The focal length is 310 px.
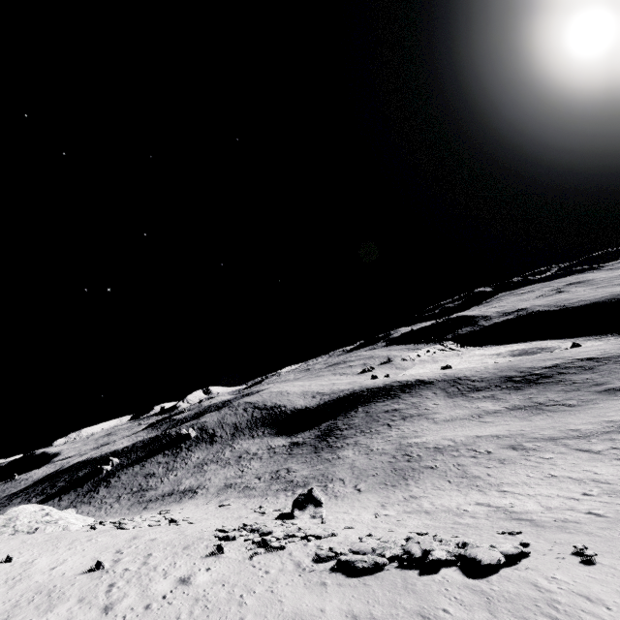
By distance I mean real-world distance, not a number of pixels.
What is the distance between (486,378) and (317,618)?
2682 inches

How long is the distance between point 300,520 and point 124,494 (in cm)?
6416

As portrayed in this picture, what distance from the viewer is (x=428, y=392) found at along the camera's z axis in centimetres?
6981

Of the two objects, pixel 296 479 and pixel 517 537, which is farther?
pixel 296 479

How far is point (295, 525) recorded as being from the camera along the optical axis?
82.0 ft

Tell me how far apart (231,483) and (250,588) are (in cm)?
4869

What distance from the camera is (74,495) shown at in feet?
253

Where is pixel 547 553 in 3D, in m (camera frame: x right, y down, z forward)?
(10.63, 10.89, 13.86)

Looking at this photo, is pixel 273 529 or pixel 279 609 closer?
pixel 279 609

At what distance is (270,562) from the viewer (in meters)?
16.6

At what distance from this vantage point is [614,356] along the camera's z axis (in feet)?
184

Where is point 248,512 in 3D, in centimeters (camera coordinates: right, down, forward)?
(-668, 2203, 3366)

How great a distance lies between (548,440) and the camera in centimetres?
3200

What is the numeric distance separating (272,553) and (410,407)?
51048mm

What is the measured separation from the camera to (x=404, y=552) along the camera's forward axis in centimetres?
1527

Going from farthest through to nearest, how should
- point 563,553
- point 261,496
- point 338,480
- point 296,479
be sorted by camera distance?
point 296,479 → point 261,496 → point 338,480 → point 563,553

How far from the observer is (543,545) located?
48.1 ft

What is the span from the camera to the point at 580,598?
34.7 ft

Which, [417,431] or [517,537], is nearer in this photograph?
[517,537]

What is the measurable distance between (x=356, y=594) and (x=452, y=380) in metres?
68.6

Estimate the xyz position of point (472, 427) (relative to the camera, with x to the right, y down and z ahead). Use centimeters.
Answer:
(2311, 1677, 4416)

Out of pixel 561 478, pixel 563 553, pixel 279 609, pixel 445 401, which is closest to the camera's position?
pixel 279 609

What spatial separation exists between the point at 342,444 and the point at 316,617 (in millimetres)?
45331
